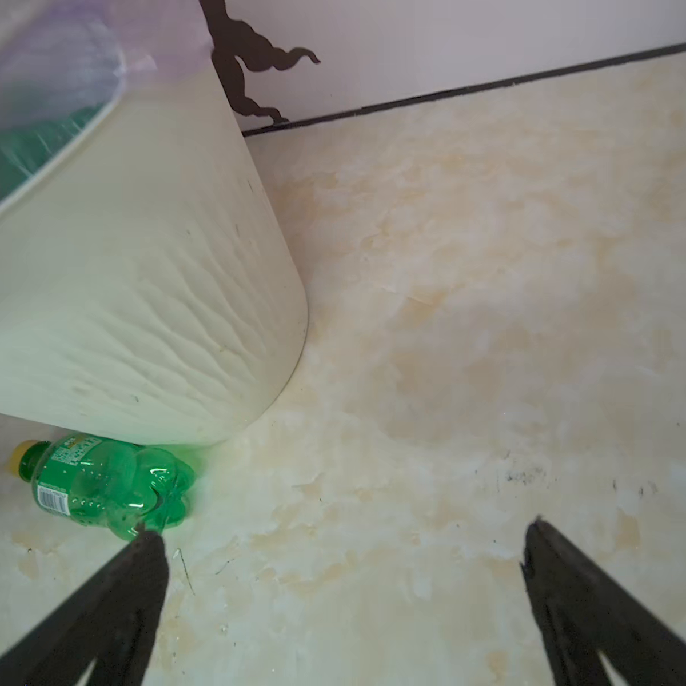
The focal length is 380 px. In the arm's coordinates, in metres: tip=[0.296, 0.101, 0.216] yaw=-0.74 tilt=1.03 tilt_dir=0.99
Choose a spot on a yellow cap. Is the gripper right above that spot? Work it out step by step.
Yellow cap: pixel (22, 449)
Going straight down, the gripper lands at: (412, 562)
Gap right in the picture ≈ -0.315 m
Gap up in the picture ≈ 0.079 m
Picture right, in the arm's axes = (cos(yaw), sin(yaw)) = (cos(-0.74), sin(-0.74)) = (0.738, -0.674)
Picture up, in the arm's axes = (-sin(yaw), cos(yaw)) = (0.674, 0.738)
Move = gap right · picture right + gap up · picture up = -0.315 · (0.738, -0.674) + 0.079 · (0.674, 0.738) = (-0.179, 0.271) m
Goal = tip + move = (0.296, 0.101) + (-0.179, 0.271) = (0.117, 0.372) m
Distance to move = √((-0.179)² + 0.271²) = 0.325 m
Lined up (within 0.02 m)? 0.325 ≥ 0.02, so no
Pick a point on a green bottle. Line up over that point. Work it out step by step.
Green bottle: pixel (106, 482)
Going straight down, the gripper lands at: (412, 562)
Gap right in the picture ≈ -0.215 m
Gap up in the picture ≈ 0.049 m
Picture right, in the arm's axes = (cos(yaw), sin(yaw)) = (cos(-0.74), sin(-0.74)) = (0.738, -0.674)
Picture up, in the arm's axes = (-sin(yaw), cos(yaw)) = (0.674, 0.738)
Move = gap right · picture right + gap up · picture up = -0.215 · (0.738, -0.674) + 0.049 · (0.674, 0.738) = (-0.126, 0.181) m
Goal = tip + move = (0.296, 0.101) + (-0.126, 0.181) = (0.170, 0.282) m
Distance to move = √((-0.126)² + 0.181²) = 0.221 m
Lined up before moving (within 0.02 m)? 0.221 ≥ 0.02, so no
